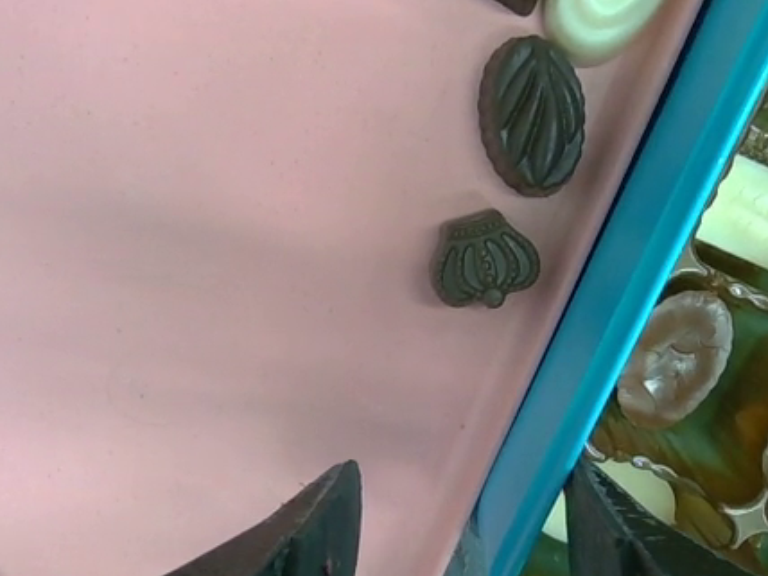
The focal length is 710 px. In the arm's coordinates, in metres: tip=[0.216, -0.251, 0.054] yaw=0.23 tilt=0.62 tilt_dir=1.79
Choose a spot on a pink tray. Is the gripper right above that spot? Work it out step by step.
Pink tray: at (174, 173)
Spot straight below the gripper: (462, 420)
Offset right in the image ≈ -0.069 m
Offset up in the image ≈ 0.064 m
Image right, in the arm's axes = (cos(yaw), sin(yaw)) = (cos(0.23), sin(0.23)) = (0.974, 0.228)
Image up, in the arm's axes = (-sin(yaw), cos(yaw)) = (-0.228, 0.974)
Move = offset right × image right + offset up × image up = -0.069 × (0.974, 0.228) + 0.064 × (-0.228, 0.974) = (-0.082, 0.047) m
Target = tip + move = (0.216, -0.251) + (-0.082, 0.047) = (0.134, -0.204) m
Distance to move = √((-0.082)² + 0.047²) = 0.095 m
Lined up (within 0.02 m)? 0.095 ≥ 0.02, so no
